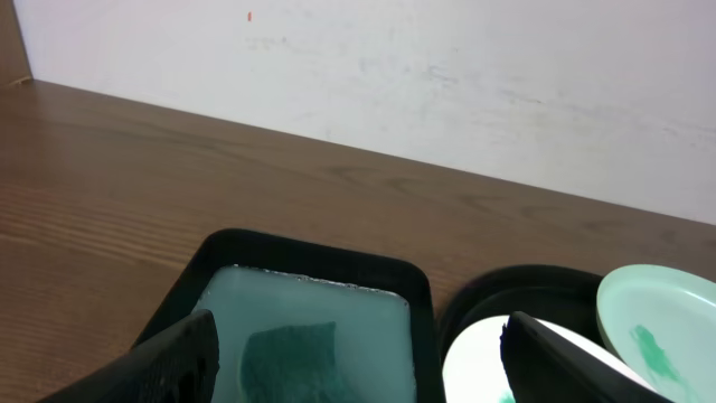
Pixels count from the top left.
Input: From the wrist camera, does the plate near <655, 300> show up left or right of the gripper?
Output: Right
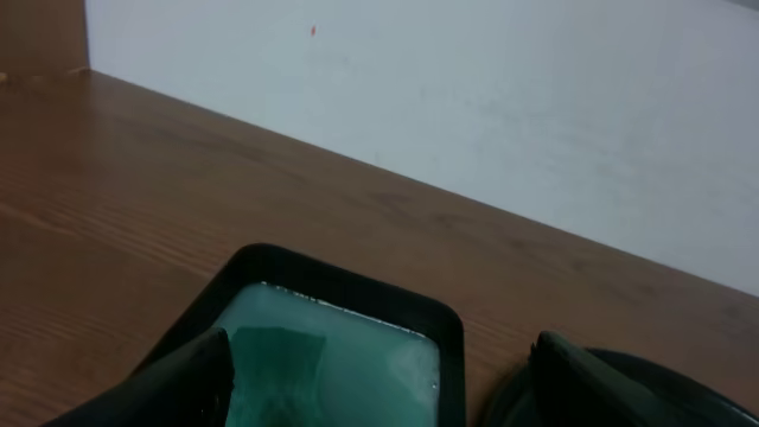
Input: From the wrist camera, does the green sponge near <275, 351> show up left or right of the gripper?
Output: Left
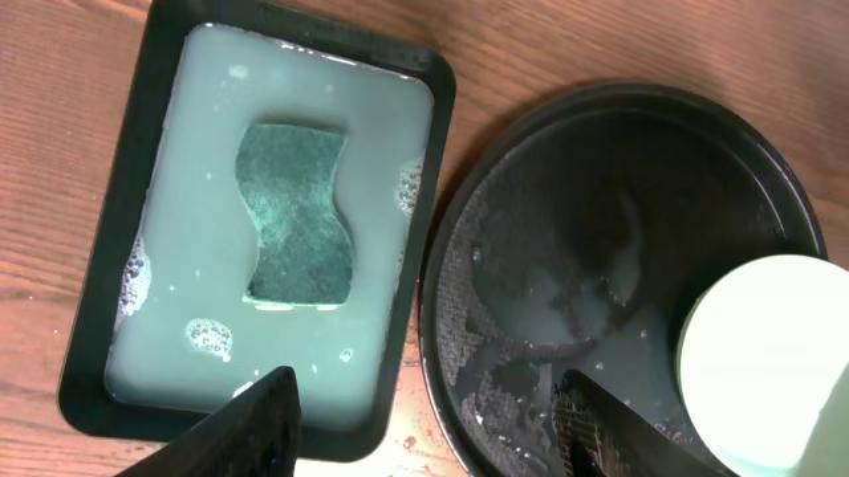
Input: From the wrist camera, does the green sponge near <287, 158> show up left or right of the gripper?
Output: Left
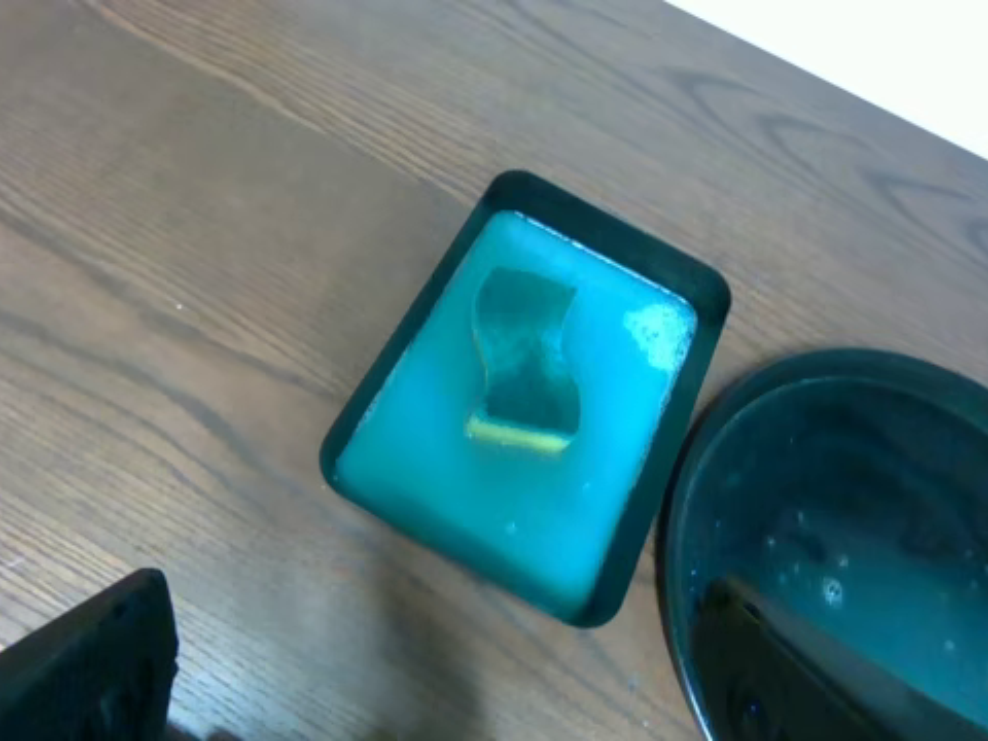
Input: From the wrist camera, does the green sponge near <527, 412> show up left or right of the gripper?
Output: Right
